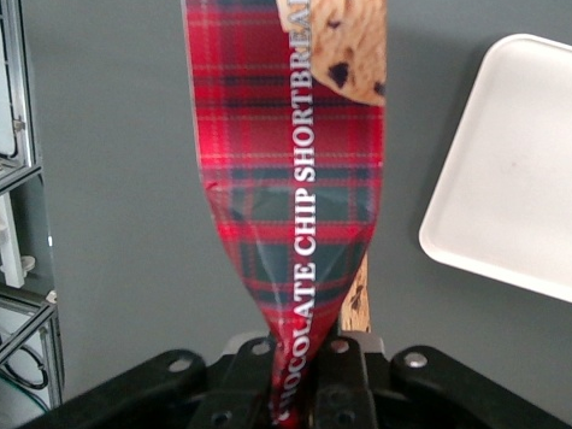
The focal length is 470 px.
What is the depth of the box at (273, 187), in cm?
10.6
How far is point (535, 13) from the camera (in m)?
0.43
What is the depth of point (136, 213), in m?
0.59
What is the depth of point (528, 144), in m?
0.47
